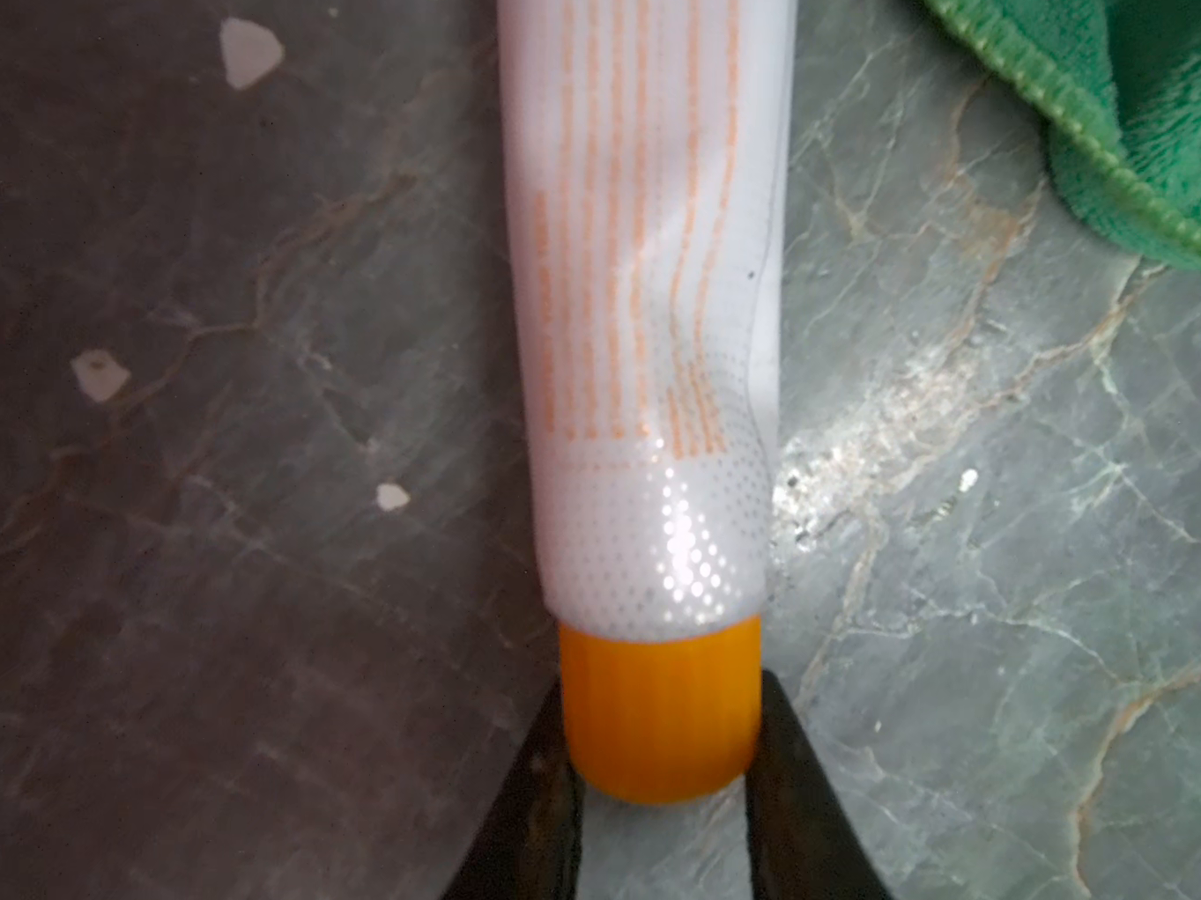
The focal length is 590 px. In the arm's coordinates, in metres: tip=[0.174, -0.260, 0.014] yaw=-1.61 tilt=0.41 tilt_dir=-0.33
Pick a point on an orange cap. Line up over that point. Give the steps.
Orange cap: pixel (700, 722)
Where the gripper would land: (663, 703)
Error right in the image ~ 0.002 m
Error up in the image ~ 0.011 m (measured parallel to the ground, though from here the point appears below the landing spot)
Image right, in the arm's axes = (cos(yaw), sin(yaw)) = (cos(-1.61), sin(-1.61)) = (-0.039, -0.999)
Image up, in the arm's axes = (-sin(yaw), cos(yaw)) = (0.999, -0.039)
Move = error right * image right + error up * image up = 0.002 * (-0.039, -0.999) + 0.011 * (0.999, -0.039) = (0.011, -0.002) m
Target = tip + move = (0.174, -0.260) + (0.011, -0.002) = (0.185, -0.262) m
Distance to move = sqrt(0.011**2 + (-0.002)**2) = 0.011 m
Lined up before moving (within 0.02 m)? 0.011 < 0.02, so yes
